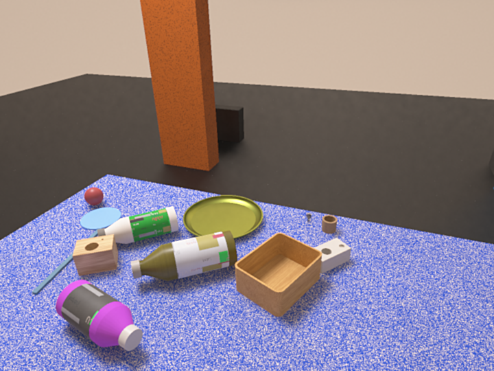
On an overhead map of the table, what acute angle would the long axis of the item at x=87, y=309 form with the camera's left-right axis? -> 34 deg
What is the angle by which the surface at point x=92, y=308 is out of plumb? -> 70 deg
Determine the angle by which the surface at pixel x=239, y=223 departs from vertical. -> 90 deg
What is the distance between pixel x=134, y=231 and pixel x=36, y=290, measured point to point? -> 18.5 cm
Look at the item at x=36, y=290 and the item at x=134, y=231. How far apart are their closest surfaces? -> 2.8 cm
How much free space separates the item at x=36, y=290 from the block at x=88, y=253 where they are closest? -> 1.8 cm
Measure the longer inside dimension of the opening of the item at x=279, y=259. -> 11.6 cm
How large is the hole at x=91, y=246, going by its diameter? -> 2.3 cm
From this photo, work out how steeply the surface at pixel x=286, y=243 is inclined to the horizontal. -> 90 deg
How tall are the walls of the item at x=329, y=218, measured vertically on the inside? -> 2.4 cm
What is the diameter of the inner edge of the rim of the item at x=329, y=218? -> 2.3 cm
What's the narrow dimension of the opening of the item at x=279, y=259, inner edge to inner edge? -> 9.0 cm
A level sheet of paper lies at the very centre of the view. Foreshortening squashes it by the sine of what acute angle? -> 28 deg
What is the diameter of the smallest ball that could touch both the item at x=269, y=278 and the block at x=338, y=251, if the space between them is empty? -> 0.5 cm
